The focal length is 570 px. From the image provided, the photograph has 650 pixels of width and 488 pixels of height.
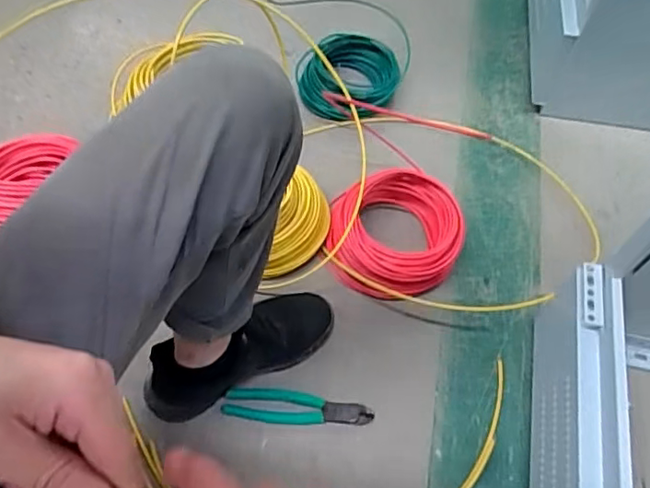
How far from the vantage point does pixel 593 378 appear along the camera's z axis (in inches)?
26.20

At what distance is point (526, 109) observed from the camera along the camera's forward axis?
1.087m

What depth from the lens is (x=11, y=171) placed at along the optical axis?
2.811 ft

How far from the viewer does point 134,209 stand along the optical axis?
40.9cm

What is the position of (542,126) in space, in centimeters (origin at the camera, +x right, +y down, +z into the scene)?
(41.2, -22.2, 106.9)

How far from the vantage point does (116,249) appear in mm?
417

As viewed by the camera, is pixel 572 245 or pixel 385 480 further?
pixel 572 245

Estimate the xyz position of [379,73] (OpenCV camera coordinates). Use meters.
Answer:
(0.100, -0.313, 1.037)

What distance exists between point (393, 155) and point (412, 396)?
413 mm

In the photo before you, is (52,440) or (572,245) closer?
(52,440)

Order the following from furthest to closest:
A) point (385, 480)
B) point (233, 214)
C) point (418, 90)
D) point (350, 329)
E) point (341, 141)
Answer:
point (418, 90) → point (341, 141) → point (350, 329) → point (385, 480) → point (233, 214)

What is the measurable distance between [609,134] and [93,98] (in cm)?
95.6

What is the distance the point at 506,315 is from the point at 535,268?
0.109 meters

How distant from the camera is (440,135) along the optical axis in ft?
3.451

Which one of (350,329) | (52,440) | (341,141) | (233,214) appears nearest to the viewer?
(52,440)

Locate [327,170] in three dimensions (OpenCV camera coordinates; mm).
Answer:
(4, -136, 1052)

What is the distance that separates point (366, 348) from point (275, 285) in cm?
16.9

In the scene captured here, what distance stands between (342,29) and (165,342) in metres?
0.645

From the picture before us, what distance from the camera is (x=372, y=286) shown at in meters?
0.863

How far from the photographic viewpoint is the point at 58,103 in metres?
1.018

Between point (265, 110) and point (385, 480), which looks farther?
point (385, 480)

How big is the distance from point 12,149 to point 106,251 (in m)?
0.556

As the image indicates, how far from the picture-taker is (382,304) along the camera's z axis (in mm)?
869
